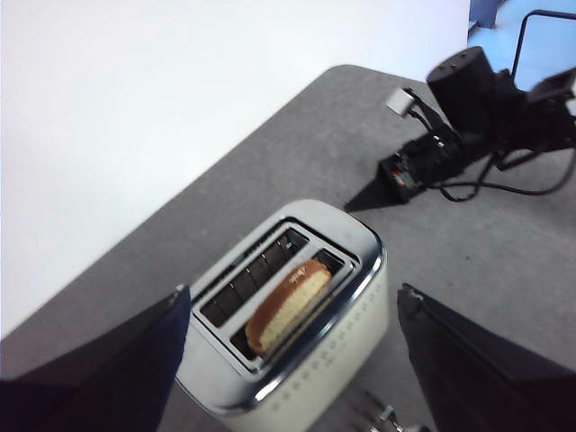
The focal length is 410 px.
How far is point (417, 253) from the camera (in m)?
0.64
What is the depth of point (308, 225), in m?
0.48
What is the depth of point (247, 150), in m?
0.89
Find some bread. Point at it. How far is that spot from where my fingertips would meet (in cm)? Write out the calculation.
Where the fingertips would meet: pixel (294, 298), depth ≈ 13.3 cm
Bread: pixel (288, 306), depth ≈ 37.7 cm
Ahead = object depth - fingertip depth = 37.7 - 13.3 = 24.4 cm
Right of the fingertips ≈ -0.6 cm
Down from the fingertips ≈ 5.6 cm
Distance = sqrt(ahead^2 + right^2 + down^2) = sqrt(24.4^2 + (-0.6)^2 + 5.6^2) = 25.0 cm
